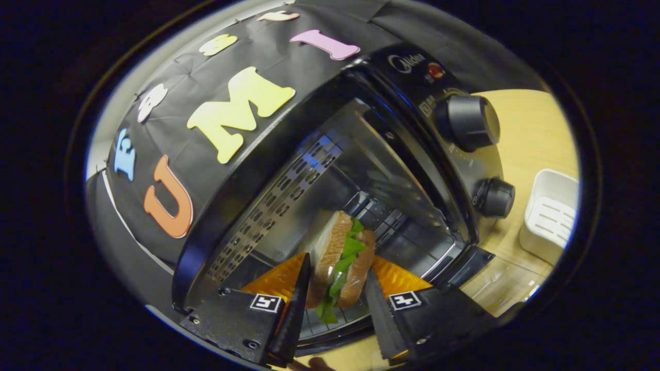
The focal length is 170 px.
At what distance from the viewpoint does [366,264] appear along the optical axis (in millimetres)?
95

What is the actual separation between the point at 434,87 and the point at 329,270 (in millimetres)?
131

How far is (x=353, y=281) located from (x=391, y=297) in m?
0.032

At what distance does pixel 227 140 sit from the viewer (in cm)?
44.0

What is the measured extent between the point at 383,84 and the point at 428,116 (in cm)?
2.5

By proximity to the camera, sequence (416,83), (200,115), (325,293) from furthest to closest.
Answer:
(200,115), (325,293), (416,83)

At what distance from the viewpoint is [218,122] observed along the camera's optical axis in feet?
1.394

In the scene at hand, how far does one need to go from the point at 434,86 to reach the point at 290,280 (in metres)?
0.146

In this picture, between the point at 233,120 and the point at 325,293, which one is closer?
the point at 325,293

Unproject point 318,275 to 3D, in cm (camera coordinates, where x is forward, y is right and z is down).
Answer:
(9.2, -0.8, 6.2)

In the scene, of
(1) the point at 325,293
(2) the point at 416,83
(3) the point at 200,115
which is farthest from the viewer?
(3) the point at 200,115

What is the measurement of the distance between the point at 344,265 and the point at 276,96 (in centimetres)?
57.3

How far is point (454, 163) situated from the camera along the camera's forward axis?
0.066 m

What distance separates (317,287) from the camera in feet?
0.293

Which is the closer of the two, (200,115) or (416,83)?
(416,83)

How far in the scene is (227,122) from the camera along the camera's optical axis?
432 millimetres

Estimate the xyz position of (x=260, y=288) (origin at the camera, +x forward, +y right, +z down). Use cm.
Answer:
(7.1, -3.9, 6.3)

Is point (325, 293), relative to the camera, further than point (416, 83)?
Yes

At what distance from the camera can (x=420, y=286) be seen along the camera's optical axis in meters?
0.069

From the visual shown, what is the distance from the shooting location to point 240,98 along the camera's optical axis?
1.405ft

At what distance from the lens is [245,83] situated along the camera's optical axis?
0.420 m

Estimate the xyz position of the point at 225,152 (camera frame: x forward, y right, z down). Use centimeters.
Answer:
(44.3, -33.8, -13.1)
